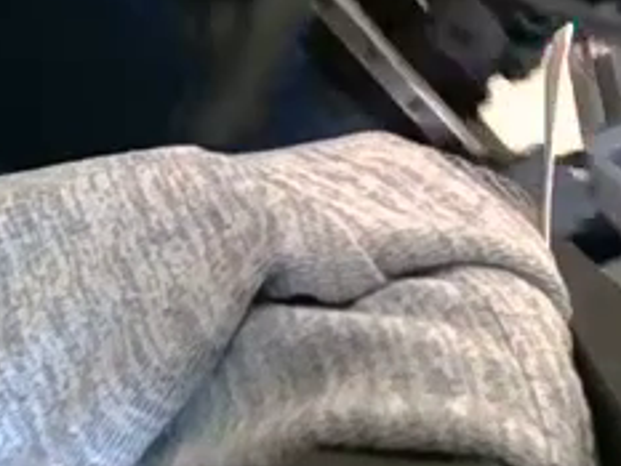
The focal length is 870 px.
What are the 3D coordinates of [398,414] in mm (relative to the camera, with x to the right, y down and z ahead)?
(7, 13, 65)

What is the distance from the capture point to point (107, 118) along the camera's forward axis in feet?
1.760

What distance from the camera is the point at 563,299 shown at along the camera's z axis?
0.274 ft

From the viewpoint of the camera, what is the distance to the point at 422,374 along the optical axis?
0.070 metres

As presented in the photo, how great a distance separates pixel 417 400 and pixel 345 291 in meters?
0.016

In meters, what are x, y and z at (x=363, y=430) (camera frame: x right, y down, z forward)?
(0.004, 0.014, 0.064)

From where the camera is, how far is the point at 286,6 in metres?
0.217

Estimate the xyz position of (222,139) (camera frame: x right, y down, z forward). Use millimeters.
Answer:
(-19, -21, 197)

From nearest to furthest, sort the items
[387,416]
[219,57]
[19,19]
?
[387,416] < [219,57] < [19,19]

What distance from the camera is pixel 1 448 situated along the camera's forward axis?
79 mm

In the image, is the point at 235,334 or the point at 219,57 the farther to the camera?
the point at 219,57

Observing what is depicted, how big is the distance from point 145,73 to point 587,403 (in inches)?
17.90

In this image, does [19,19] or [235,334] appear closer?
[235,334]

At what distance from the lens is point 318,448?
0.062 m

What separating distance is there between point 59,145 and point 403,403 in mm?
525

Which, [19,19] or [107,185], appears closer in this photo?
[107,185]

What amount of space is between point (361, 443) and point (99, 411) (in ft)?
0.086

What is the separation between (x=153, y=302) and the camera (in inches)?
3.09

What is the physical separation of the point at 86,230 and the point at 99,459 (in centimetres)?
2.0

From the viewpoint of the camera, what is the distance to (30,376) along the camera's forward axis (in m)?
0.079

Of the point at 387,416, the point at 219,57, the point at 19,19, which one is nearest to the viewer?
the point at 387,416

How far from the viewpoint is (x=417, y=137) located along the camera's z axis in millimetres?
266
